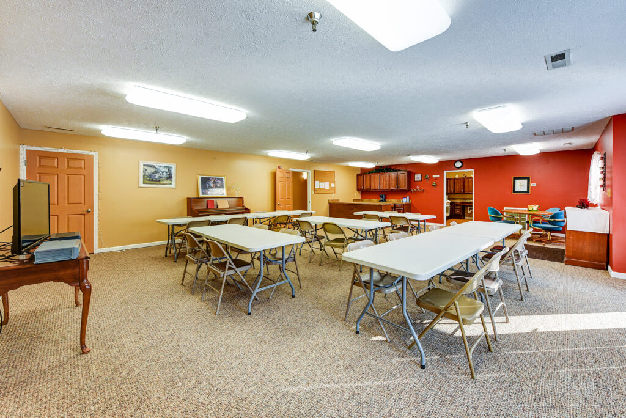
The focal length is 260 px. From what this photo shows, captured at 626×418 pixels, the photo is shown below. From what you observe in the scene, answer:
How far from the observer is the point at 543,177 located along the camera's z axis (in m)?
7.70

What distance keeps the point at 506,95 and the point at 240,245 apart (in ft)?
11.8

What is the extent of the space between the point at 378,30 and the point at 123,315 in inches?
134

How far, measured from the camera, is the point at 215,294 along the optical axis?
3279 millimetres

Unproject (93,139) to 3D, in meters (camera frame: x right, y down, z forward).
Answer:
(-4.52, -1.43, 5.43)

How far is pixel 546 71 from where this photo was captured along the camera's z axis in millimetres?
2551

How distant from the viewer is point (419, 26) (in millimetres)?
1558

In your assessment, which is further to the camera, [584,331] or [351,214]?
[351,214]

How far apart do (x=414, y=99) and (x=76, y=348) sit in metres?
4.29

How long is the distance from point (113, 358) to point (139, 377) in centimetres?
40

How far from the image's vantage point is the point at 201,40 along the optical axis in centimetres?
202

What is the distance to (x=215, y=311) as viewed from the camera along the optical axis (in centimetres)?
280

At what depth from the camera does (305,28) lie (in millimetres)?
1887

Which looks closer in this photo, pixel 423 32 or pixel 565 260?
pixel 423 32

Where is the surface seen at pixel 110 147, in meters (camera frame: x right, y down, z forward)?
(-4.31, -1.31, 5.61)

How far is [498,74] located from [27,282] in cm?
433

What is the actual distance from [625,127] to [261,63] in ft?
17.0

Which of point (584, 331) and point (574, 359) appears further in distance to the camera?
point (584, 331)

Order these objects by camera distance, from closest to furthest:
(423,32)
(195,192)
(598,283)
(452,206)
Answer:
(423,32), (598,283), (195,192), (452,206)

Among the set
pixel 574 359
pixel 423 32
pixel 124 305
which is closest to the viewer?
pixel 423 32

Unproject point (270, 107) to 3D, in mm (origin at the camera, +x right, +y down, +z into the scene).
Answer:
(-582, -1394, 3605)

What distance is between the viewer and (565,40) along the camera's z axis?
202 cm

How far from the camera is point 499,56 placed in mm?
2287
